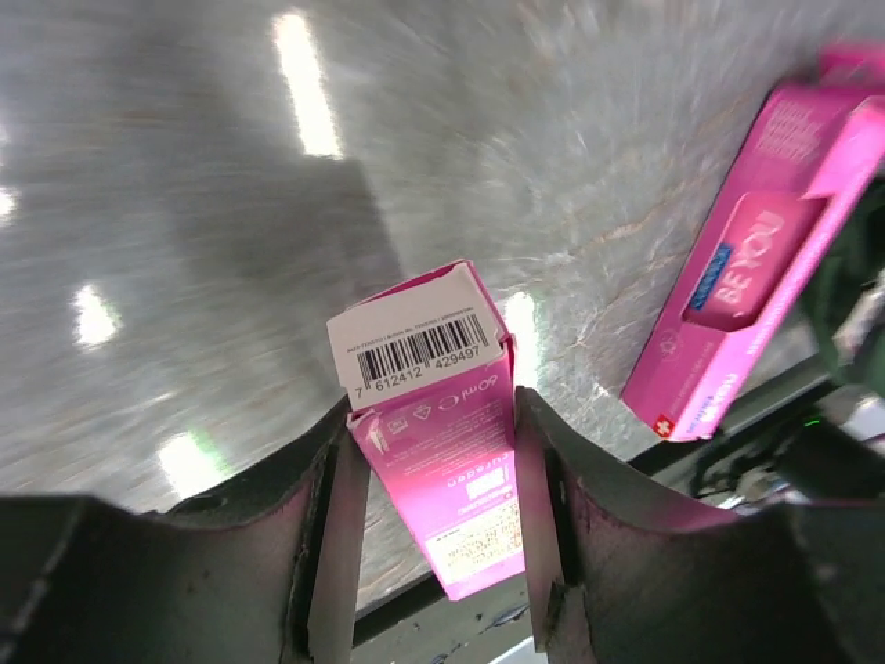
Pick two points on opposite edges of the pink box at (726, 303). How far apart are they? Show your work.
Actual size ≈ 16.3 cm
Edge pixels: (655, 430), (848, 88)
Apparent size = √((848 − 655)² + (430 − 88)²) = 393 px
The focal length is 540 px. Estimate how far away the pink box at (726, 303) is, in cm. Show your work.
Depth = focal length × actual size ÷ apparent size = 540 × 16.3 ÷ 393 = 22.4 cm
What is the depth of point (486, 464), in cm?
14.3
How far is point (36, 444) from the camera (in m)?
0.154
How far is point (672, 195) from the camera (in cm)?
22.7
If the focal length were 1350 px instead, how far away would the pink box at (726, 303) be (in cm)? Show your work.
Depth = focal length × actual size ÷ apparent size = 1350 × 16.3 ÷ 393 = 56.0 cm
